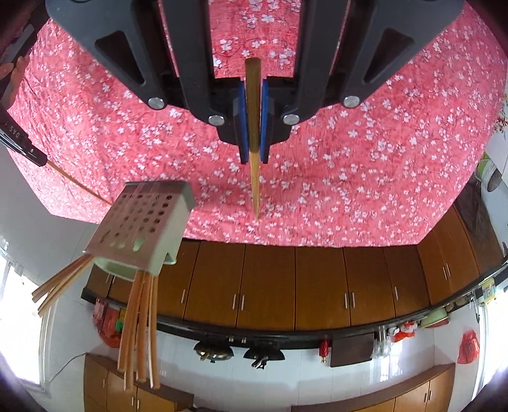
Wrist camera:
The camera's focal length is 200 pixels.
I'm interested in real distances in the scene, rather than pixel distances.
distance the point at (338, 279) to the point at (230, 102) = 141 cm
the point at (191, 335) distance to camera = 148 cm
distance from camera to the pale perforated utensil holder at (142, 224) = 22 cm
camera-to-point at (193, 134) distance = 21 cm
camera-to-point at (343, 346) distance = 123 cm
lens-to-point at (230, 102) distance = 7 cm
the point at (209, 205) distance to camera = 31 cm
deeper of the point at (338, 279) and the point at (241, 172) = the point at (338, 279)
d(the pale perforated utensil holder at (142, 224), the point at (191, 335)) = 181 cm
